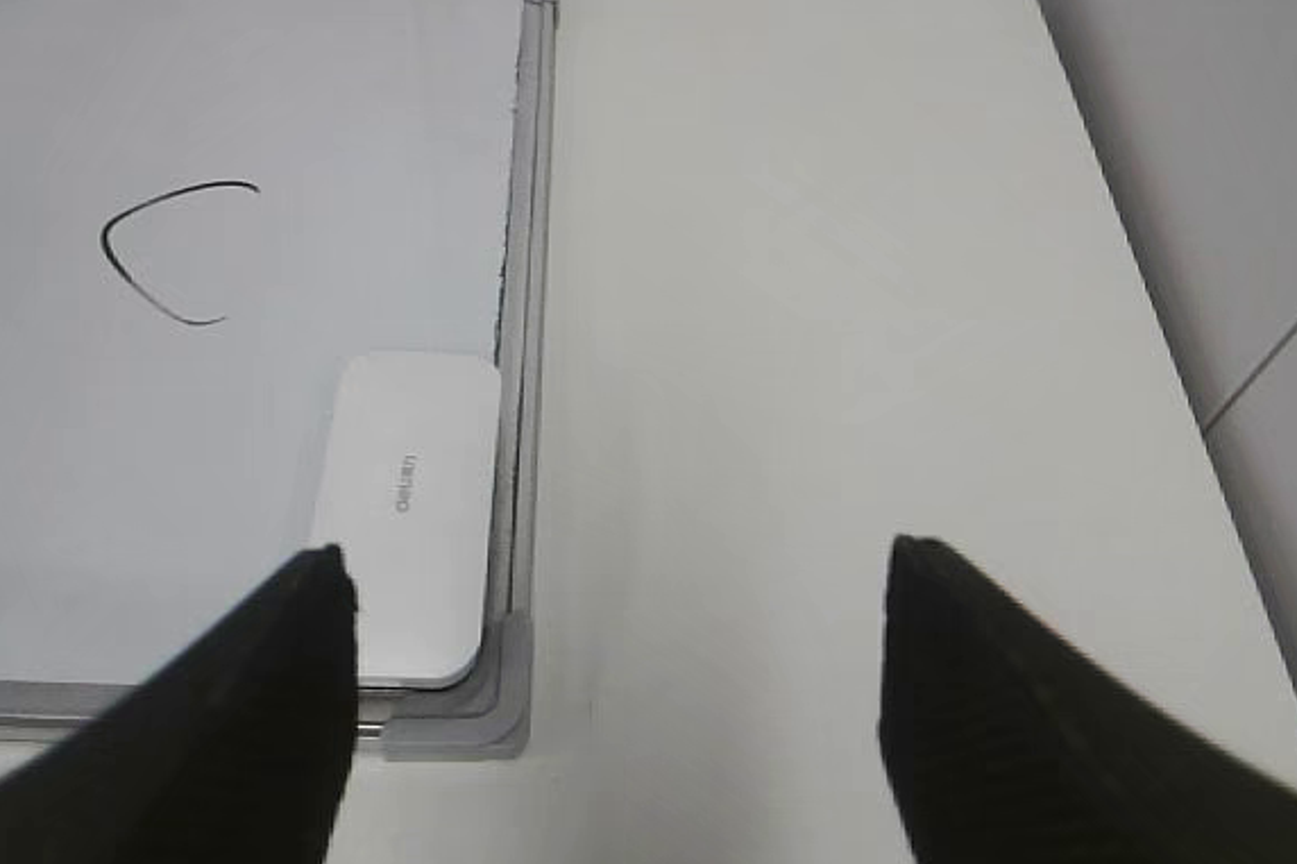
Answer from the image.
Width-wise, the eraser comes in at 6 cm.
The distance from the camera to the white table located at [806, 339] is 50 cm.
